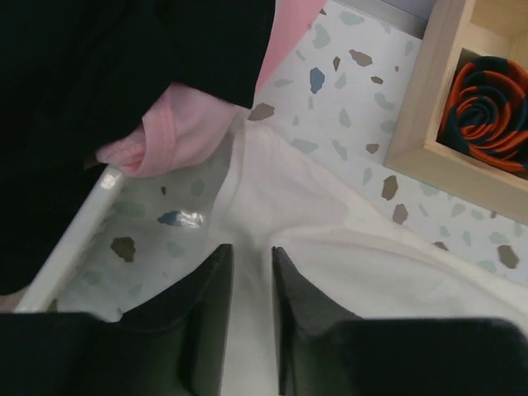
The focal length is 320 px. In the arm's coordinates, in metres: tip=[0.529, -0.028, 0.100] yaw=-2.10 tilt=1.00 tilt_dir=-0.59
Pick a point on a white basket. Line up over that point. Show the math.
White basket: at (87, 226)
Spot straight below the gripper: (246, 253)
Gap right in the image ~ -0.072 m
Gap up in the image ~ 0.011 m
Image right, in the arm's axes = (cos(yaw), sin(yaw)) = (cos(-2.10), sin(-2.10)) = (-0.505, -0.863)
Image up, in the arm's axes = (-sin(yaw), cos(yaw)) = (0.863, -0.505)
Move = gap right * image right + gap up * image up = -0.072 * (-0.505, -0.863) + 0.011 * (0.863, -0.505) = (0.046, 0.057) m
Target = tip + move = (0.529, -0.028) + (0.046, 0.057) = (0.575, 0.029) m
Distance to move = sqrt(0.046**2 + 0.057**2) = 0.073 m
Lined up to begin with (within 0.02 m)? 0.073 >= 0.02, so no
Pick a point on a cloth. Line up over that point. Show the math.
Cloth: at (484, 120)
Spot straight below the gripper: (246, 253)
Gap right in the image ~ 0.165 m
Gap up in the image ~ 0.092 m
Image right, in the arm's axes = (cos(yaw), sin(yaw)) = (cos(-2.10), sin(-2.10)) = (-0.505, -0.863)
Image up, in the arm's axes = (-sin(yaw), cos(yaw)) = (0.863, -0.505)
Move = gap right * image right + gap up * image up = 0.165 * (-0.505, -0.863) + 0.092 * (0.863, -0.505) = (-0.004, -0.189) m
Target = tip + move = (0.529, -0.028) + (-0.004, -0.189) = (0.525, -0.217) m
Distance to move = sqrt((-0.004)**2 + (-0.189)**2) = 0.189 m
Lined up to begin with (within 0.02 m)? 0.189 >= 0.02, so no
